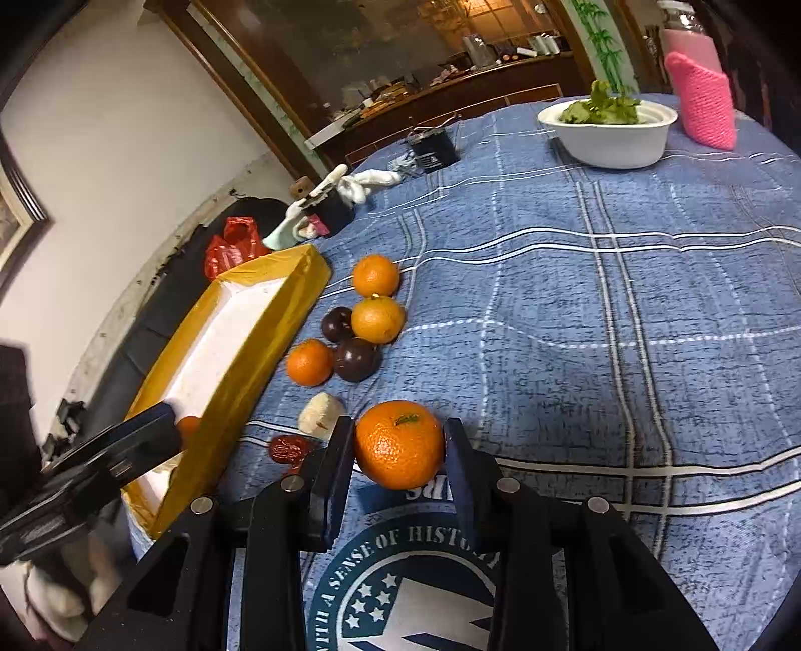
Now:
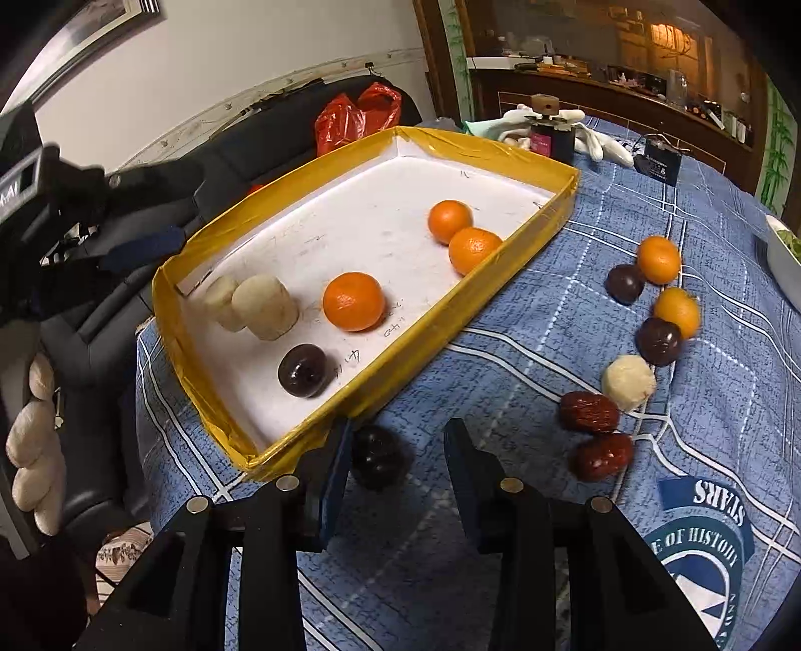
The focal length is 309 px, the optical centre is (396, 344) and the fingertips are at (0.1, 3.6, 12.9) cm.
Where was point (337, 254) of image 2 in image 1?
[196, 401]
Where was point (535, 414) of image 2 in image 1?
[273, 465]
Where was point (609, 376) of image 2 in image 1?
[301, 420]
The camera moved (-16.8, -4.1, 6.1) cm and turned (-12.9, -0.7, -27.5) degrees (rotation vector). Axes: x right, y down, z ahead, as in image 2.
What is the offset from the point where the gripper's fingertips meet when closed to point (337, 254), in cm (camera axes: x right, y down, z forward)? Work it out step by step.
Same point in image 1: (196, 401)
Lens distortion: too large to triangulate
Depth by eye ≈ 23.1 cm
Right of the camera ≈ -4.6 cm
Down from the camera ≈ -7.1 cm
Offset = (right, down, depth) − fingertips = (-4.6, -7.1, 23.1) − (0.1, 3.6, 12.9) = (-4.7, -10.7, 10.2) cm
Would the fingertips close on that exact spot? no
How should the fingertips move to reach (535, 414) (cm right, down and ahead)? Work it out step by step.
Same point in image 1: (273, 465)
Lens distortion: too large to triangulate
Depth by eye ≈ 13.4 cm
Right of the camera ≈ 6.6 cm
Down from the camera ≈ 3.3 cm
Offset = (right, down, depth) − fingertips = (6.6, 3.3, 13.4) − (0.1, 3.6, 12.9) = (6.5, -0.3, 0.5) cm
Would the fingertips close on that exact spot? no
